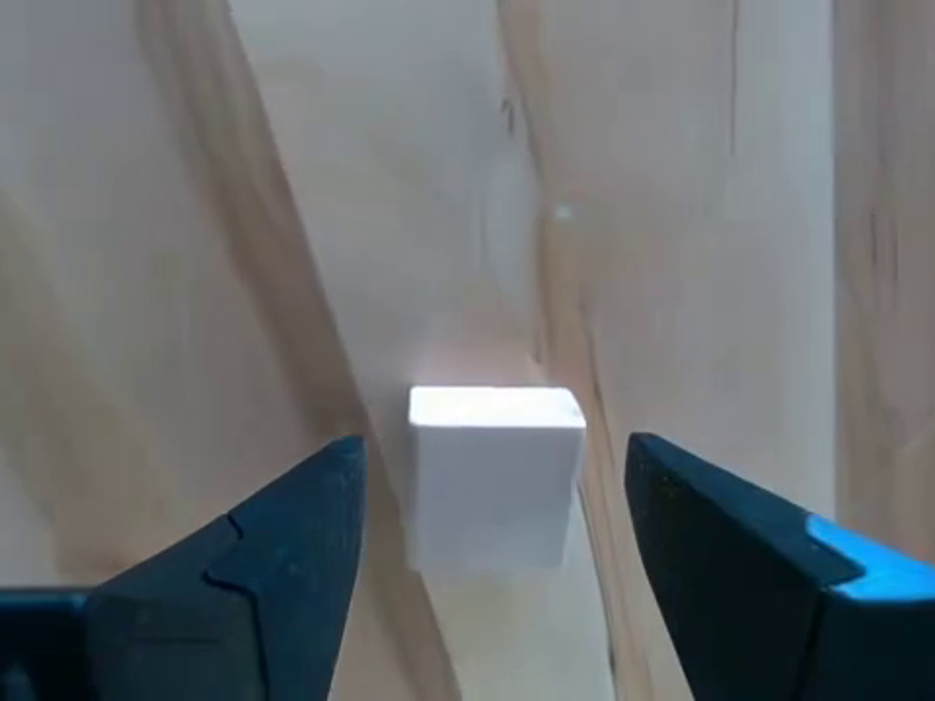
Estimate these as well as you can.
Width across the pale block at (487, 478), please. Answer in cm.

2.8 cm.

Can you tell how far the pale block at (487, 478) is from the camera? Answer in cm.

11.0 cm.

